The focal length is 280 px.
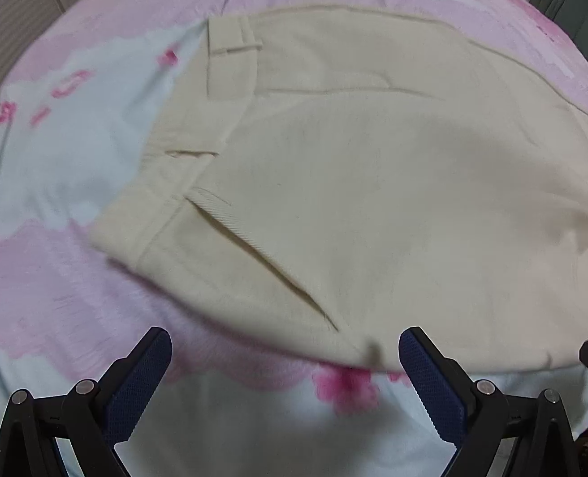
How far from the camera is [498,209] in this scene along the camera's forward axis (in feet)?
0.59

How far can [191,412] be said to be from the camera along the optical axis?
0.436 ft

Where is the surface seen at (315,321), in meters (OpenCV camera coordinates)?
(0.012, 0.045, 0.147)

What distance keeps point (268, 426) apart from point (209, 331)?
6.7 centimetres

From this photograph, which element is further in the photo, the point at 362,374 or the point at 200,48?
the point at 200,48

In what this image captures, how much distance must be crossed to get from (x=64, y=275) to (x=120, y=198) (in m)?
0.08

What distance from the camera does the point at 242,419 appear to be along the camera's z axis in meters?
0.13

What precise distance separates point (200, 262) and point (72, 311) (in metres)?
0.12

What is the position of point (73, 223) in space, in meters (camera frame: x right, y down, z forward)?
(-0.179, -0.015, 0.172)

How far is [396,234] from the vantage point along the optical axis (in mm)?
167

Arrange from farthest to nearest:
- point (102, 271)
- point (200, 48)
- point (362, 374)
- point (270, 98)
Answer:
point (200, 48)
point (270, 98)
point (102, 271)
point (362, 374)

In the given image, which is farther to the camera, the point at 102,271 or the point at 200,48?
the point at 200,48

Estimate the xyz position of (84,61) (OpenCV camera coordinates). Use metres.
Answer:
(-0.271, -0.238, 0.226)

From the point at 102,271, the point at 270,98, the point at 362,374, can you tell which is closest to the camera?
the point at 362,374

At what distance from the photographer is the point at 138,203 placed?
0.16 meters

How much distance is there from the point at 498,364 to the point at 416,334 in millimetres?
114

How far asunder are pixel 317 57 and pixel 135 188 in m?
0.18

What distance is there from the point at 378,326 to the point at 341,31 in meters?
0.28

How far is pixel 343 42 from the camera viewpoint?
218mm

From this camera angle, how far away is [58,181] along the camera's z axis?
17.6 centimetres

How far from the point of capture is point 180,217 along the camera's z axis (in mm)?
156

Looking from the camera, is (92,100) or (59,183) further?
(92,100)

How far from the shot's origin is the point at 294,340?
0.469ft
